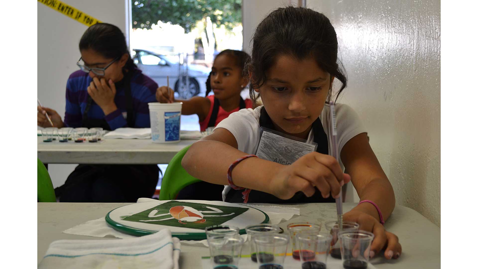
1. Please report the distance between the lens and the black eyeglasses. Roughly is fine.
2.1 m.
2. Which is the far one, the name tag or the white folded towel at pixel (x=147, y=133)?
The white folded towel.
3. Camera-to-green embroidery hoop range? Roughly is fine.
1.1 m.
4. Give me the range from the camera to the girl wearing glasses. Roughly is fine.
2.1 m.
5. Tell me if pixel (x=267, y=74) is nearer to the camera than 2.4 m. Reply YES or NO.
YES.
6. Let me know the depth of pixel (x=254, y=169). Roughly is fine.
1.1 m.
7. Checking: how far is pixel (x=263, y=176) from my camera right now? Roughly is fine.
1.1 m.
